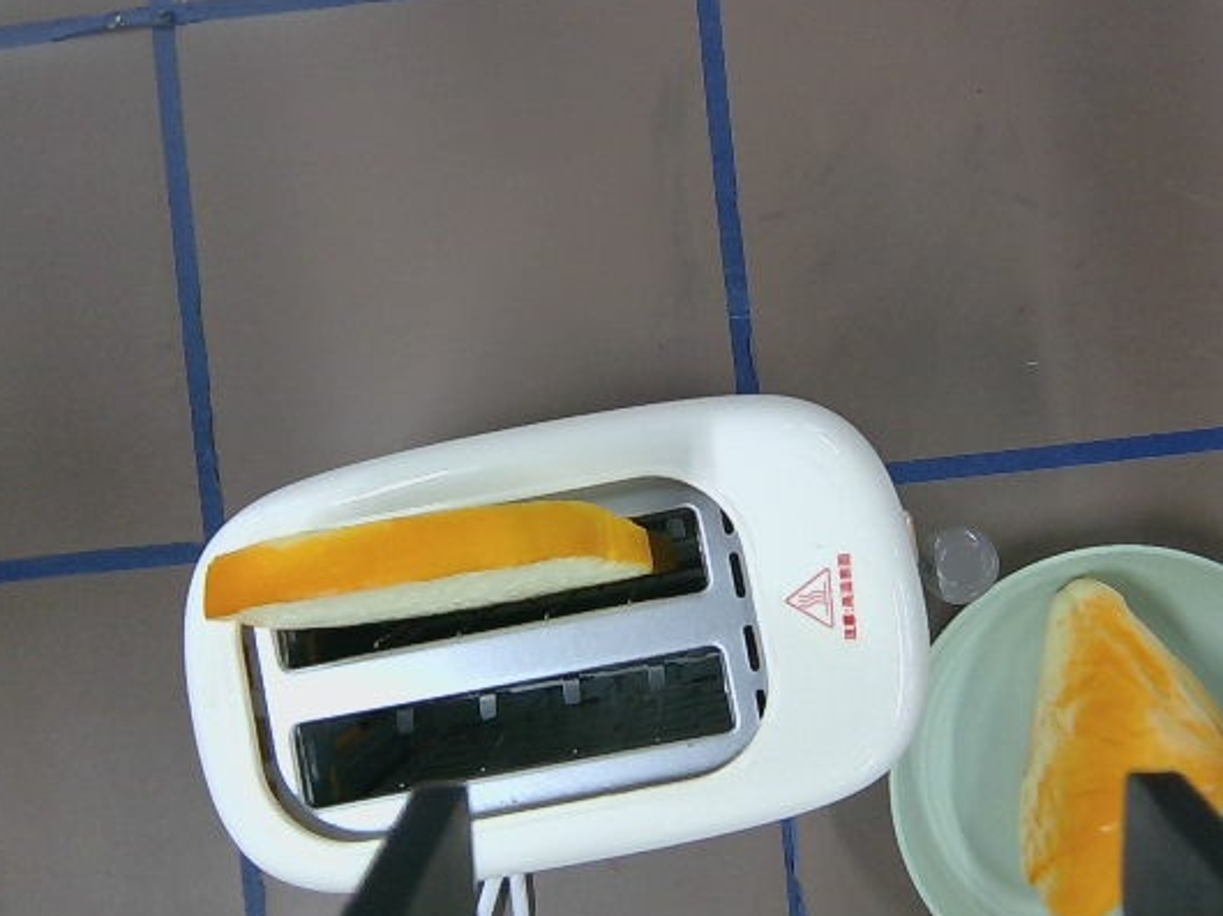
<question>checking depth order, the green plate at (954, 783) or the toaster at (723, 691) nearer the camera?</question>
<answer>Of the two, the green plate at (954, 783) and the toaster at (723, 691), the one nearest the camera is the toaster.</answer>
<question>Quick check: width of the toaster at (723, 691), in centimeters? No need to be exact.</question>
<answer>The toaster at (723, 691) is roughly 13 cm across.</answer>
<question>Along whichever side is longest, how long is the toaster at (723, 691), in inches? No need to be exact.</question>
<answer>In real life, the toaster at (723, 691) is about 9 in long.</answer>
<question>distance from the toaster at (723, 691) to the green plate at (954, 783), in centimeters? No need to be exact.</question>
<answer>distance from the toaster at (723, 691) to the green plate at (954, 783) is roughly 19 cm</answer>
